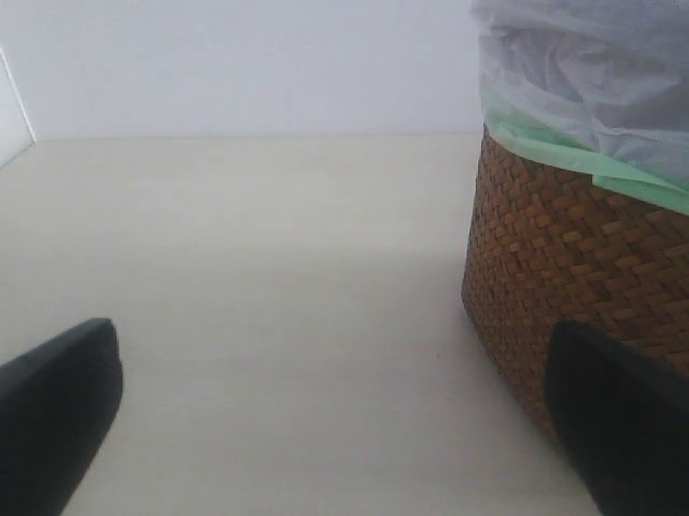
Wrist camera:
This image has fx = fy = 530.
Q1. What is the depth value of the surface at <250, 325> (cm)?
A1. About 39.6 cm.

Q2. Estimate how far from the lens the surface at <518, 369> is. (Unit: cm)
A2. Roughly 30.7 cm from the viewpoint.

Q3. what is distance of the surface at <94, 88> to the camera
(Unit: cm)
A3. It's 67.7 cm away.

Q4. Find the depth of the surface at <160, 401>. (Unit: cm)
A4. About 34.3 cm.

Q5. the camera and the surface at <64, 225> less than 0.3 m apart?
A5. no

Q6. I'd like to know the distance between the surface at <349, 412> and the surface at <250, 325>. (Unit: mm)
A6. Just about 109 mm.

